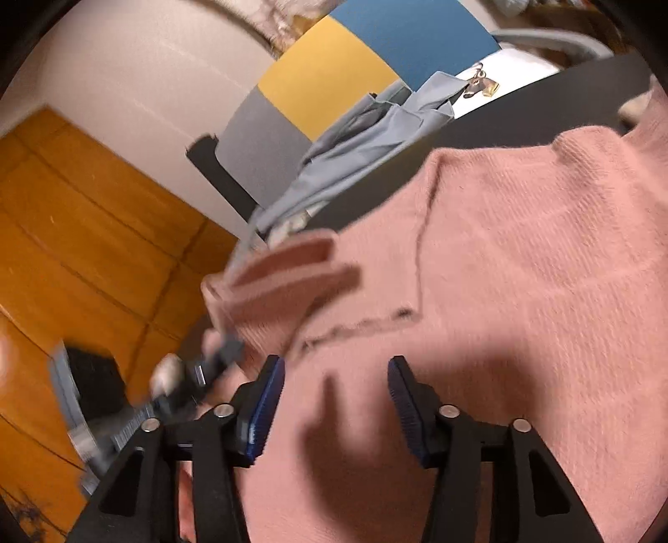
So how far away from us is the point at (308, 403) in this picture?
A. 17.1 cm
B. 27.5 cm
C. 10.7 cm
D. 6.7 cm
A
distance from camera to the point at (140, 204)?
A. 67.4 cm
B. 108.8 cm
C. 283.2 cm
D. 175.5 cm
B
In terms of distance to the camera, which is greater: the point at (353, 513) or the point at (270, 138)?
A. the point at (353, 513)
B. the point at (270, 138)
B
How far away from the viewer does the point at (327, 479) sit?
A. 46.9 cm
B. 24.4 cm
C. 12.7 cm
C
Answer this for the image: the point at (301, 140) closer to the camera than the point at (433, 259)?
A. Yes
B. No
B
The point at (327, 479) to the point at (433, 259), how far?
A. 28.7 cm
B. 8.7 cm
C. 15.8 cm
C
